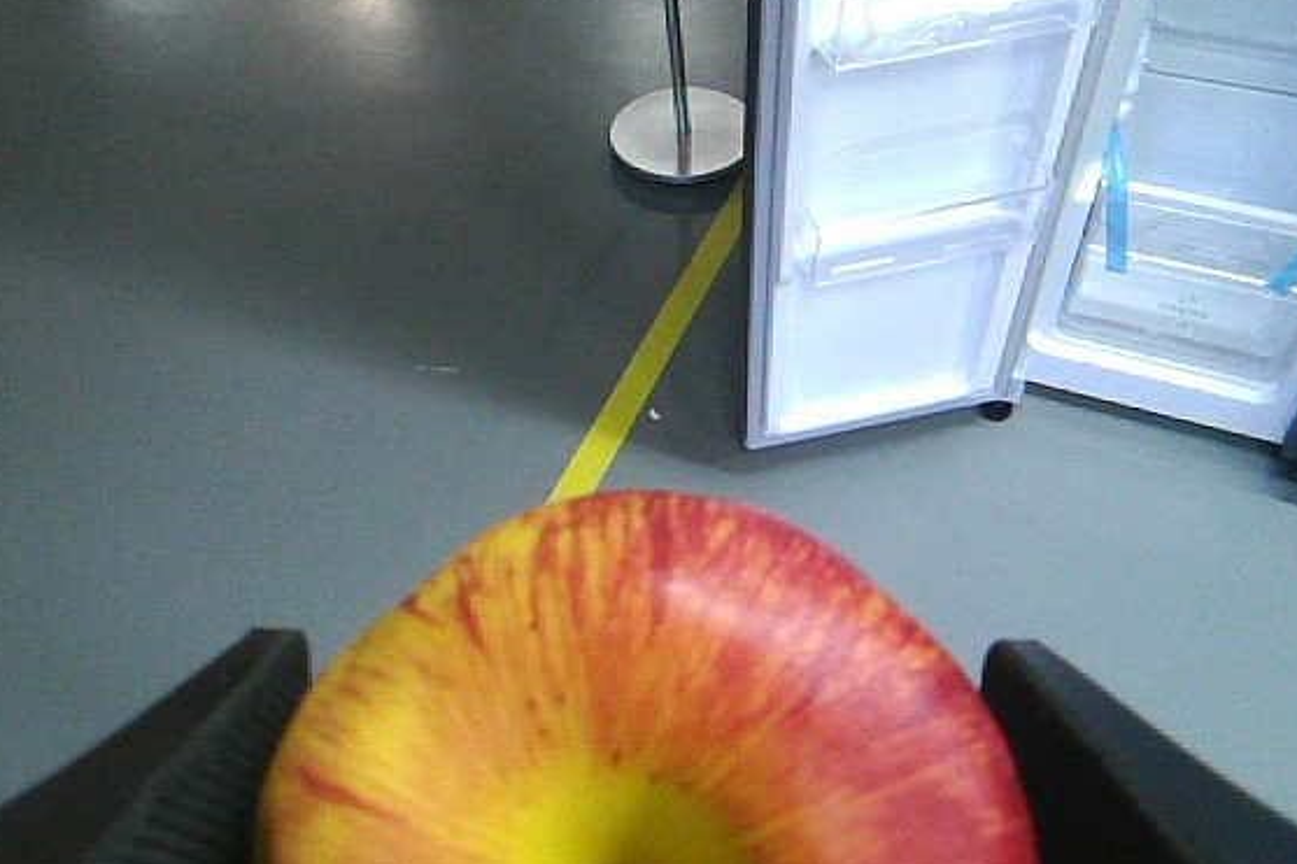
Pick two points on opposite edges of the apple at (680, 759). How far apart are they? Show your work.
Real span ~ 6.1 cm
Edges: (275, 759), (1009, 759)
Span in the image = 1009 - 275 = 734 px
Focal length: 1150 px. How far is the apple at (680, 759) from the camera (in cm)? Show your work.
Distance from the camera = focal length * real span / span in the image = 1150 * 6.1 / 734 = 9.6 cm
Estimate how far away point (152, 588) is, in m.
1.531
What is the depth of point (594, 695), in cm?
9.4
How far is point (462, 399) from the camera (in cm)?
172.9
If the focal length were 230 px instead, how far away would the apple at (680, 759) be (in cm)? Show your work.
Distance from the camera = focal length * real span / span in the image = 230 * 6.1 / 734 = 1.9 cm
